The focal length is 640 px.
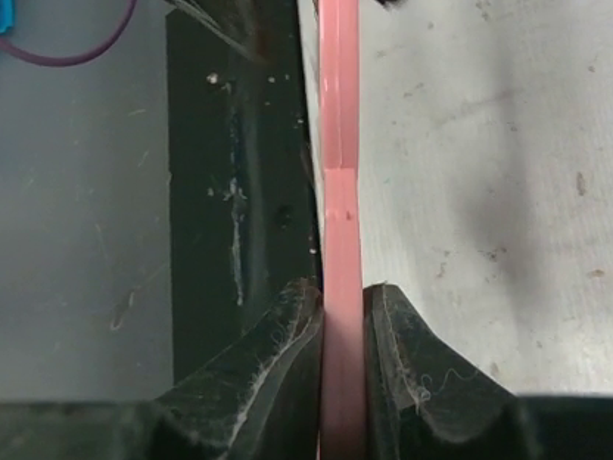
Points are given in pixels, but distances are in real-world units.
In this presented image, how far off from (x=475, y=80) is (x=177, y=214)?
24.4cm

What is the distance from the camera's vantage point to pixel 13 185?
68.1 cm

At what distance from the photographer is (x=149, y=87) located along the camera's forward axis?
54.2cm

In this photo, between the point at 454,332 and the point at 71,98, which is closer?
the point at 454,332

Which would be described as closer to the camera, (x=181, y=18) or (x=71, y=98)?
(x=181, y=18)

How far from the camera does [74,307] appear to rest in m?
0.557

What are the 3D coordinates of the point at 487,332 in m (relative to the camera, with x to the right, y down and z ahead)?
(0.088, 0.050, 0.305)

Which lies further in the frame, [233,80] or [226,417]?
[233,80]

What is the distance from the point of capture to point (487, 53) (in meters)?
0.332

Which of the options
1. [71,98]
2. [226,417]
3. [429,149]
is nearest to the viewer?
[226,417]

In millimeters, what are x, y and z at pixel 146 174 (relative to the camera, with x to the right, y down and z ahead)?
(-126, -44, 520)

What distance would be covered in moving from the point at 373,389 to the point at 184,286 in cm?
36.4

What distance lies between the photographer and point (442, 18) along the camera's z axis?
356 millimetres

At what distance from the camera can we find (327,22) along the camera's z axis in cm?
15.1

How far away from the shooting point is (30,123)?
2.243 ft

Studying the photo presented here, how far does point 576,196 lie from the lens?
28.7 cm

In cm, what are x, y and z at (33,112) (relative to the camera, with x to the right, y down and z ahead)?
(-28.3, -12.2, 68.5)

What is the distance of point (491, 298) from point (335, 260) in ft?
0.642

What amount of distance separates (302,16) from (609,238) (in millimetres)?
257

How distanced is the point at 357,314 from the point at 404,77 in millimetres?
270

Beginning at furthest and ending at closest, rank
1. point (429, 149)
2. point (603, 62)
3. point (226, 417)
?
point (429, 149) → point (603, 62) → point (226, 417)

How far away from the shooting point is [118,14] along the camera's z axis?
0.601 metres

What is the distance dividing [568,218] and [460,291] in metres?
0.064
